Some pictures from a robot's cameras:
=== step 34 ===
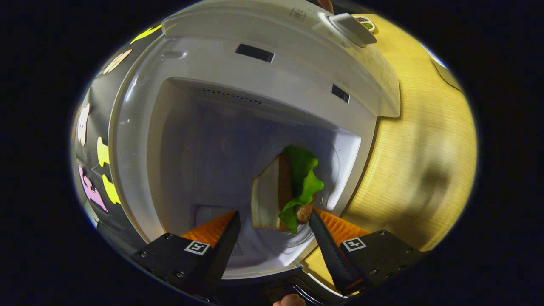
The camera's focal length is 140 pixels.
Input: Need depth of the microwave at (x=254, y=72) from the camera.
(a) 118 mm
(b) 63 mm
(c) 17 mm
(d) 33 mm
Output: (b)
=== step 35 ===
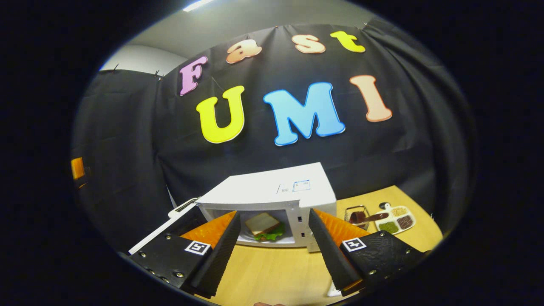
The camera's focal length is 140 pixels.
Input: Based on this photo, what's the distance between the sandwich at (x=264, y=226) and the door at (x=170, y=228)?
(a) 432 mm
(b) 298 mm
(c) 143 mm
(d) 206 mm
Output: (b)
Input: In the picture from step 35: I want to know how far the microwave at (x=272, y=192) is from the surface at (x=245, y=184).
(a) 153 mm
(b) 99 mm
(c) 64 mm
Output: (a)
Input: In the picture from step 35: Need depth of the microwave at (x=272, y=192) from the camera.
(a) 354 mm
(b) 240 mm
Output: (a)
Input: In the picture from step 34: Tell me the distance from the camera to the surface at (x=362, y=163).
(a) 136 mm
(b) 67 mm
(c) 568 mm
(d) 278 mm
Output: (a)
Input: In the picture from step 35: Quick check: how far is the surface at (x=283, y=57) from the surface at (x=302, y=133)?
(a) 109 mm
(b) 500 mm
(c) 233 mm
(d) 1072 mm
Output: (b)
